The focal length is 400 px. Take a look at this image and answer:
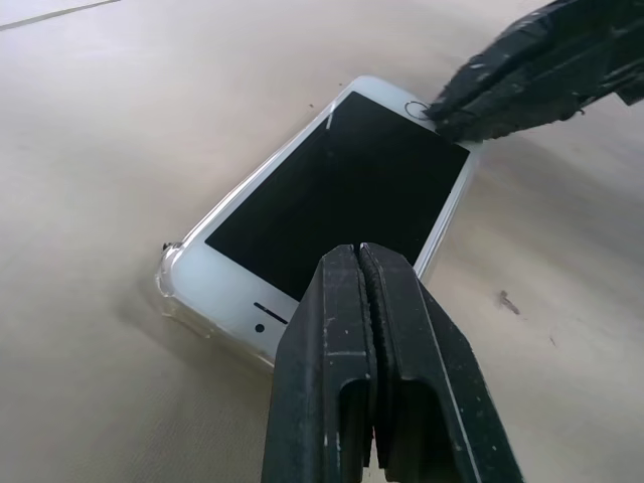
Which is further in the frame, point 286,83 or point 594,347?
point 286,83

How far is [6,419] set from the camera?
0.078 metres

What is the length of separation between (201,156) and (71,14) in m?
0.107

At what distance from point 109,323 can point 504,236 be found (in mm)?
125

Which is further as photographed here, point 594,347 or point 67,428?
point 594,347

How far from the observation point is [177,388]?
88mm

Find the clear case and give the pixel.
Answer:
(170, 286)

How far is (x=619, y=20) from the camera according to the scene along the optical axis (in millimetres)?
112

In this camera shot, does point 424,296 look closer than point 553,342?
Yes

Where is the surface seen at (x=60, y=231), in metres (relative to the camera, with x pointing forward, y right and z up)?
(0.106, -0.070, 0.003)

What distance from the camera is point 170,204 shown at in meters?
0.118

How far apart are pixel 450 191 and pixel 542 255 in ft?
0.133

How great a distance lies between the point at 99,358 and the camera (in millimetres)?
89

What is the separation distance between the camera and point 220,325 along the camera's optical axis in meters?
0.093

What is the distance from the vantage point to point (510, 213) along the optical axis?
0.146m

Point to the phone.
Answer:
(337, 196)

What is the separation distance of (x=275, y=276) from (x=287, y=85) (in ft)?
0.338

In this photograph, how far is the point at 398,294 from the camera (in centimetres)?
6.9

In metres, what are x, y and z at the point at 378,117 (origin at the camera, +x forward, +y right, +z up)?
(0.151, 0.021, 0.048)
